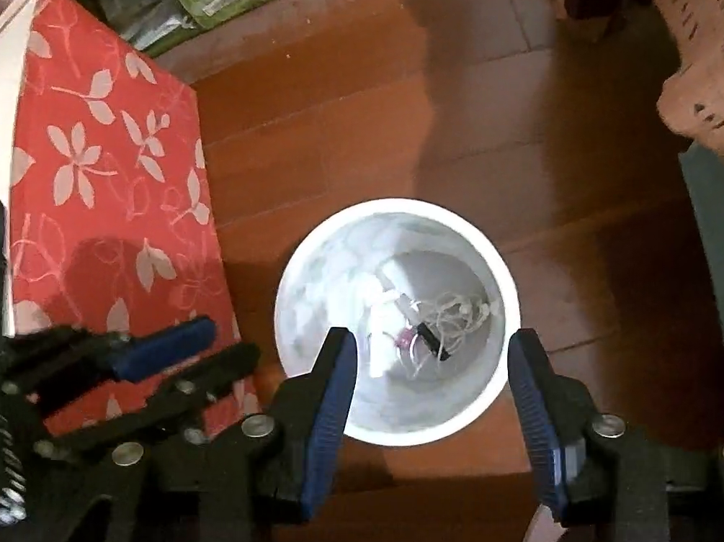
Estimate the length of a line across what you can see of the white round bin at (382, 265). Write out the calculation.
Real span ≈ 18.9 cm
Edges: (313, 231), (487, 407)
Span in pixels = √((487 - 313)² + (407 - 231)²) = 247 px
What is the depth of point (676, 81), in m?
0.177
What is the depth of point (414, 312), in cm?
49.3
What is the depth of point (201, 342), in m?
0.192
